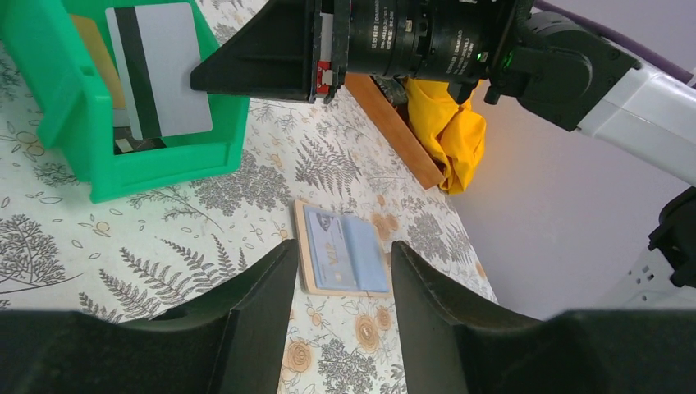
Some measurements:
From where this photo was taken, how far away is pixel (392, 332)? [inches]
Roughly 17.0 in.
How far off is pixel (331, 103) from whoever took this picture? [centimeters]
Roughly 58.2 cm.
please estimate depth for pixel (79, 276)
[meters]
Roughly 0.213 m.
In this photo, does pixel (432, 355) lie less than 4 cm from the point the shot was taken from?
No.
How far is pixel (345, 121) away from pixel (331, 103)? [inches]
Roughly 1.5 in.
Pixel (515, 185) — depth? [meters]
Roughly 0.804 m.
